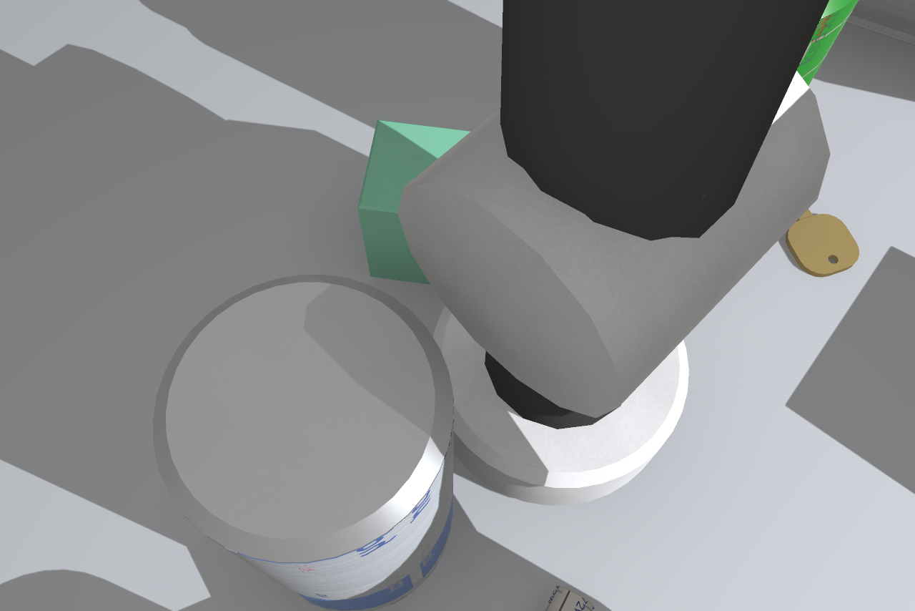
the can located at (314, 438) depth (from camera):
7 inches
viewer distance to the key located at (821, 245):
13 inches
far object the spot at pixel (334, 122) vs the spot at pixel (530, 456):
the spot at pixel (334, 122)
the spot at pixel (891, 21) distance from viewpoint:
15 inches
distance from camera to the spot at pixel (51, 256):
13 inches
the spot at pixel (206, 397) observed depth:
7 inches
